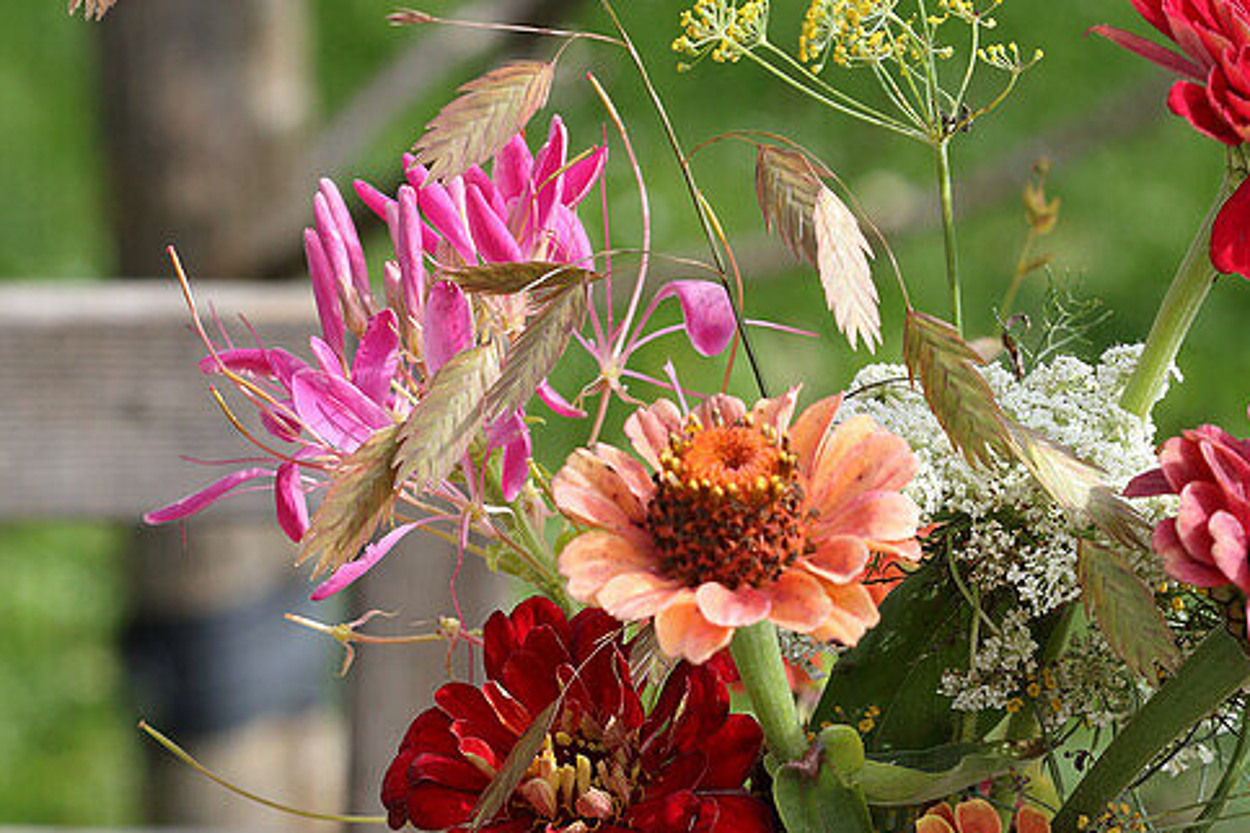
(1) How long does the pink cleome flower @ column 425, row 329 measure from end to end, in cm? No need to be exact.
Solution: 11
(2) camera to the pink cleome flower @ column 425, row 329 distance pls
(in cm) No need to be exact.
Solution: 84
